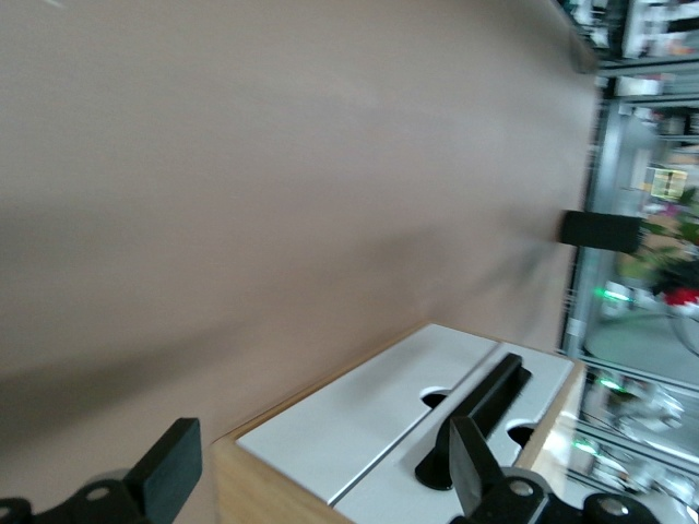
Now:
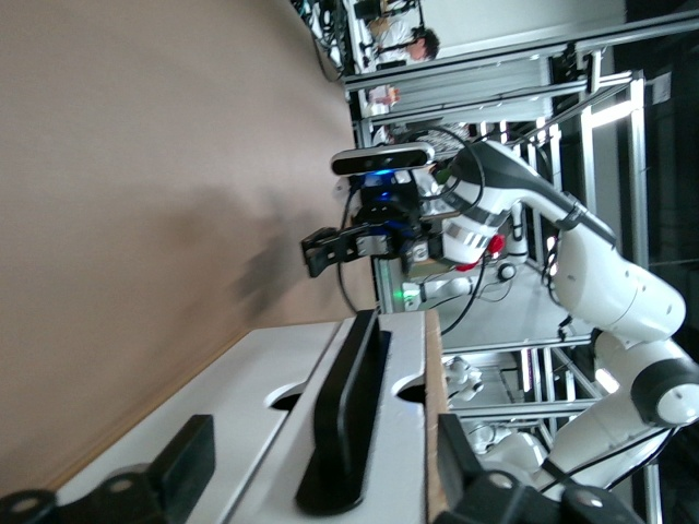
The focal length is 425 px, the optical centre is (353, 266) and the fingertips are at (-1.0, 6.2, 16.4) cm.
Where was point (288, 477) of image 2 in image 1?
[417, 453]
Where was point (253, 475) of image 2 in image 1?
[399, 441]
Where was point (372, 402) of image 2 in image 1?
[487, 428]
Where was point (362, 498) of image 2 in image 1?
[451, 487]
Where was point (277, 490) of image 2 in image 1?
[408, 458]
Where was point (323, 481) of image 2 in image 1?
[434, 467]
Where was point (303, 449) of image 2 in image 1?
[430, 440]
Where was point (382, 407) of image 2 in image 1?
[492, 435]
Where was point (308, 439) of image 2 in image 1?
[435, 436]
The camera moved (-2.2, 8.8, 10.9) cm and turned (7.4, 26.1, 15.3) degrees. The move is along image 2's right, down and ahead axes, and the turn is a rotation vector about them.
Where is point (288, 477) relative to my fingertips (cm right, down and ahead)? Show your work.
Same point in image 1: (417, 453)
Lens distortion: small
Without the rotation = (417, 453) rotated by (-7.4, -26.1, -15.3) degrees = (279, 526)
Parallax in y = 526 − 477 = 49 px
Pixels from centre = 526 − 266 = 260 px
Depth = (focal length × move down − pixels from centre × move ahead) ÷ parallax = (425 × 8.8 − 260 × 10.9) ÷ 49 = (3740 − 2834) ÷ 49 = 906 ÷ 49 = 18.5 cm
Right of the camera = (x − centre x) × depth ÷ focal length = (288 − 353) × 18.5 ÷ 425 = -2.8 cm
Down from the camera = (y − centre y) × depth ÷ focal length = (477 − 266) × 18.5 ÷ 425 = 9.2 cm
From the fingertips = (right, down, depth) − fingertips = (-2.8, 9.2, 18.5) − (-1.0, 6.2, 16.4) = (-1.8, 3.0, 2.1) cm
Would the fingertips close on that exact spot? no
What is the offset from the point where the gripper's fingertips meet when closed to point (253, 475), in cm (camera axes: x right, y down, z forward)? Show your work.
Same point in image 1: (399, 441)
Lens distortion: small
Without the rotation = (399, 441) rotated by (-7.4, -26.1, -15.3) degrees = (257, 523)
Parallax in y = 523 − 475 = 48 px
Pixels from centre = 523 − 266 = 257 px
Depth = (focal length × move down − pixels from centre × move ahead) ÷ parallax = (425 × 8.8 − 257 × 10.9) ÷ 48 = (3740 − 2801.3) ÷ 48 = 938.7 ÷ 48 = 19.6 cm
Right of the camera = (x − centre x) × depth ÷ focal length = (253 − 353) × 19.6 ÷ 425 = -4.6 cm
Down from the camera = (y − centre y) × depth ÷ focal length = (475 − 266) × 19.6 ÷ 425 = 9.6 cm
From the fingertips = (right, down, depth) − fingertips = (-4.6, 9.6, 19.6) − (-1.0, 6.2, 16.4) = (-3.6, 3.4, 3.2) cm
Would the fingertips close on that exact spot? no
